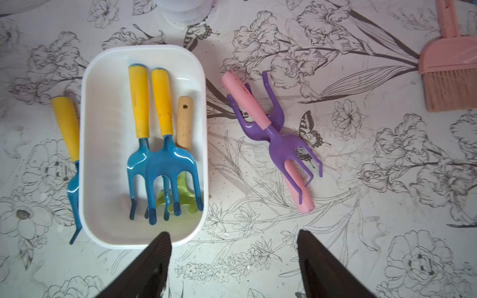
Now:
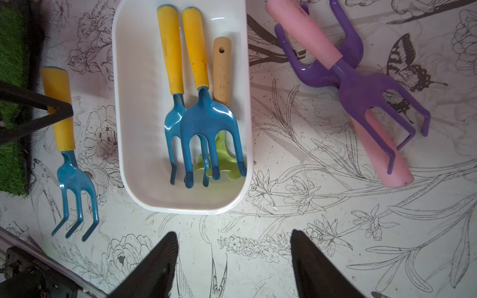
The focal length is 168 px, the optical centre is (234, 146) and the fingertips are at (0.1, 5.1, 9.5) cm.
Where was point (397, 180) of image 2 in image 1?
[305, 208]
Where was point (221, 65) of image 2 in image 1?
[184, 118]
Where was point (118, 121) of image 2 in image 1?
[82, 158]
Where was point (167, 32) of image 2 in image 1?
[137, 87]
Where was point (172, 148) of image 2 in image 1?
[133, 184]
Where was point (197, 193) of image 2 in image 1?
[158, 227]
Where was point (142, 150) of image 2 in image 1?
[102, 187]
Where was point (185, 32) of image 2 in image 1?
[153, 88]
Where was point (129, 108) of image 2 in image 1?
[93, 150]
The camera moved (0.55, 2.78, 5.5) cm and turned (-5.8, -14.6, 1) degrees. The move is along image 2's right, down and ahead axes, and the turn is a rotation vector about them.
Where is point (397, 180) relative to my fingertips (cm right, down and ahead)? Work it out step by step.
In image 1: (305, 208)
Lens distortion: small
With the camera's turn undone = (305, 208) rotated by (5.8, 14.6, -1) degrees = (360, 196)
Disparity in x = 360 - 397 = -37 px
Pixels from centre = 360 - 234 = 126 px
Depth = (focal length × move right - pixels from centre × move ahead) / disparity = (168 × 0.55 - 126 × 5.5) / (-37) = (92.4 - 693) / (-37) = -600.6 / (-37) = 16.2 cm
Right of the camera ≈ 15.8 cm
Down from the camera ≈ 3.1 cm
Offset = (right, down, depth) - fingertips = (15.8, 3.1, 16.2) - (0.1, 5.1, 9.5) = (15.7, -2.0, 6.7) cm
Would the fingertips close on that exact spot? no
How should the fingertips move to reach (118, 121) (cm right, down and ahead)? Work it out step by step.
In image 1: (82, 158)
Lens distortion: small
With the camera's turn undone = (82, 158) rotated by (5.8, 14.6, -1) degrees = (147, 142)
Disparity in x = 147 - 118 = 29 px
Pixels from centre = 147 - 234 = -87 px
Depth = (focal length × move right - pixels from centre × move ahead) / disparity = (168 × 0.55 - (-87) × 5.5) / 29 = (92.4 - (-478.5)) / 29 = 570.9 / 29 = 19.7 cm
Right of the camera ≈ -13.6 cm
Down from the camera ≈ -2.7 cm
Offset = (right, down, depth) - fingertips = (-13.6, -2.7, 19.7) - (0.1, 5.1, 9.5) = (-13.7, -7.8, 10.2) cm
Would the fingertips close on that exact spot? no
